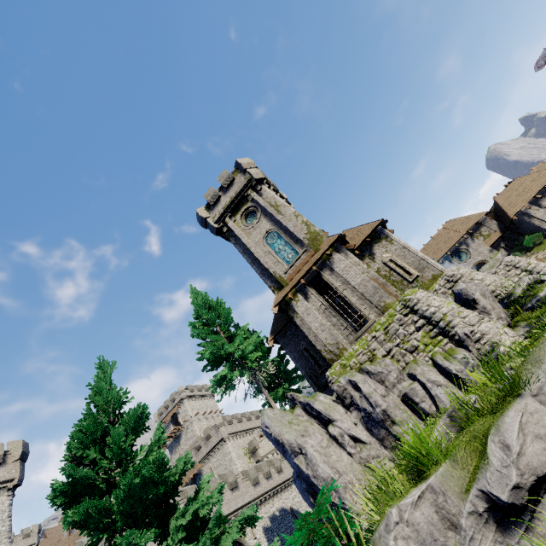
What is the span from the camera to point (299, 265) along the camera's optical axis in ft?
65.4

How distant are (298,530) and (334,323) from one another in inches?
520

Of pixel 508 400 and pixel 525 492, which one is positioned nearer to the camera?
pixel 525 492

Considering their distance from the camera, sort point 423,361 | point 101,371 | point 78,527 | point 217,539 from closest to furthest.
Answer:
1. point 217,539
2. point 78,527
3. point 101,371
4. point 423,361

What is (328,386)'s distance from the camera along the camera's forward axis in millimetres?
19297

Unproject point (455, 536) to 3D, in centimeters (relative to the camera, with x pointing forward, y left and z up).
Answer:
(360, -241, -347)

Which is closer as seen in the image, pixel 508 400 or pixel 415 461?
pixel 508 400

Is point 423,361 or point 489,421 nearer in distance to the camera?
point 489,421

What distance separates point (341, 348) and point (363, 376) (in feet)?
9.41

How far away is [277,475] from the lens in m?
39.8

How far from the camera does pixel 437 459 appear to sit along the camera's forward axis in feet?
14.2

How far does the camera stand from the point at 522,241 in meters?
29.2

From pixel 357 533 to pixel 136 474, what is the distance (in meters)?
6.07

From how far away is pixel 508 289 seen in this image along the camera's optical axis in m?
14.4

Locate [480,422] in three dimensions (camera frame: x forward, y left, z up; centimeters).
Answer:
(440, -335, -241)

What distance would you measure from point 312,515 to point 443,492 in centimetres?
241

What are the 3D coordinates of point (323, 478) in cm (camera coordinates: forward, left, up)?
(1148, -213, -863)

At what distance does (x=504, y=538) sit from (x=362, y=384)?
32.0 ft

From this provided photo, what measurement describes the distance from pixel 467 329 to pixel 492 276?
538 cm

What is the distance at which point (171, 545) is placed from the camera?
741cm

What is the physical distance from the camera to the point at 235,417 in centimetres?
5475

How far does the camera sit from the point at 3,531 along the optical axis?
22906mm

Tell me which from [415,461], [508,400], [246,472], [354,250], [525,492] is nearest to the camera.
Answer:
[525,492]
